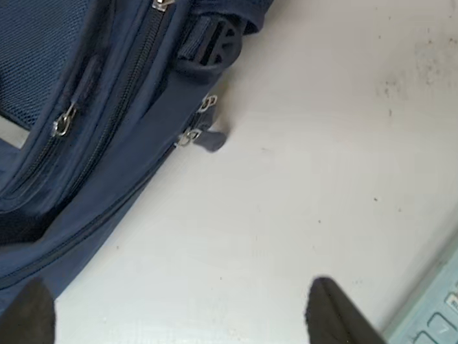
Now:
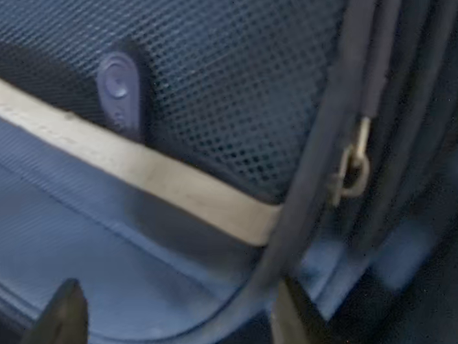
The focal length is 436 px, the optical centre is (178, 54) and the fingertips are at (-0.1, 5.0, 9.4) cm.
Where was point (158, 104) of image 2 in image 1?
[0, 93]
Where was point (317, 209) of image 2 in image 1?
[44, 139]
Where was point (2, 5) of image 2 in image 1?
out of view
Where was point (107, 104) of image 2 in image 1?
out of view
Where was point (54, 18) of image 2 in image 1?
out of view
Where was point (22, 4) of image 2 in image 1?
out of view
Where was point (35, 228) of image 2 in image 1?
out of view
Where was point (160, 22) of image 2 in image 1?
[10, 61]
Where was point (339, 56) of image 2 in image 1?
[68, 80]
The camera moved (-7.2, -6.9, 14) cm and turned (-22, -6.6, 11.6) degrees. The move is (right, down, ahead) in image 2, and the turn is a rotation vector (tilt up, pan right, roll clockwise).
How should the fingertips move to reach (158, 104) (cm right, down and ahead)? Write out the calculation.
Match in image 1: (0, 93)
Lens distortion: small
Corrected for the turn = (0, 93) rotated by (22, 6.6, -11.6) degrees = (47, -45)
Parallax in y = -45 - 104 = -149 px
Pixels from centre = -45 - 54 = -99 px
Depth = (focal length * move down - pixels from centre * move ahead) / parallax = (436 * (-6.9) - (-99) * 14) / (-149) = (-3008.4 - (-1386)) / (-149) = -1622.4 / (-149) = 10.9 cm
Right of the camera = (x - centre x) * depth / focal length = (158 - 178) * 10.9 / 436 = -0.5 cm
Down from the camera = (y - centre y) * depth / focal length = (104 - 54) * 10.9 / 436 = 1.2 cm
From the fingertips = (right, down, depth) - fingertips = (-0.5, 1.2, 10.9) - (-0.1, 5.0, 9.4) = (-0.4, -3.8, 1.5) cm
Between the fingers? no
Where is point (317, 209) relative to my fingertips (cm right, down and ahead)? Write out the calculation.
Match in image 1: (44, 139)
Lens distortion: small
Corrected for the turn = (44, 139) rotated by (22, 6.6, -11.6) degrees = (101, -10)
Parallax in y = -10 - 209 = -219 px
Pixels from centre = -10 - 54 = -64 px
Depth = (focal length * move down - pixels from centre * move ahead) / parallax = (436 * (-6.9) - (-64) * 14) / (-219) = (-3008.4 - (-896)) / (-219) = -2112.4 / (-219) = 9.6 cm
Right of the camera ≈ 3.1 cm
Down from the camera ≈ 3.2 cm
From the fingertips = (right, down, depth) - fingertips = (3.1, 3.2, 9.6) - (-0.1, 5.0, 9.4) = (3.2, -1.8, 0.2) cm
Between the fingers? maybe
